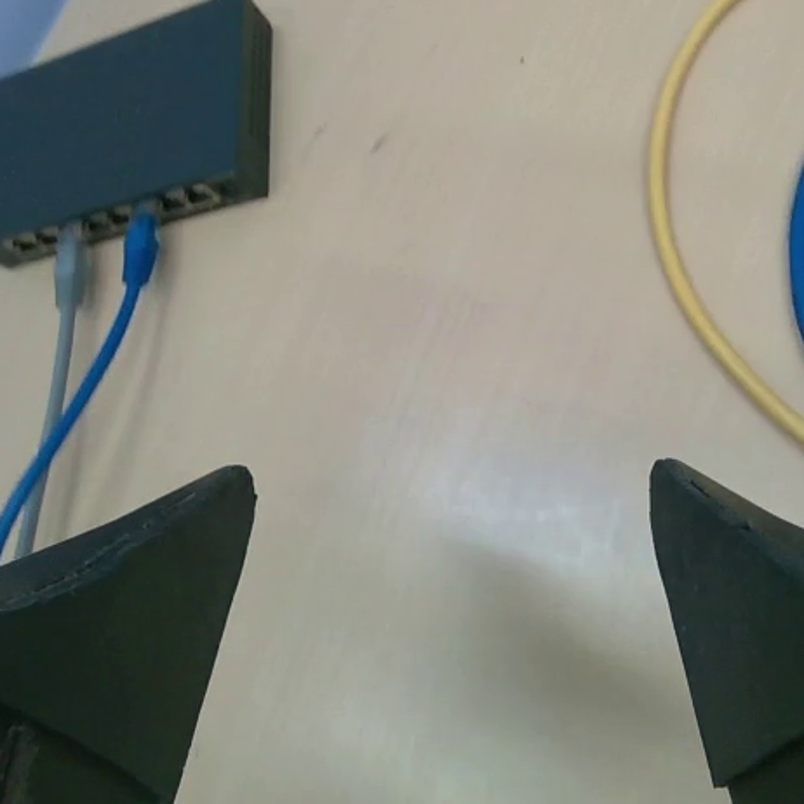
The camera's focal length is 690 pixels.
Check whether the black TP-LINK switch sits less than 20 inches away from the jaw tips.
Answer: yes
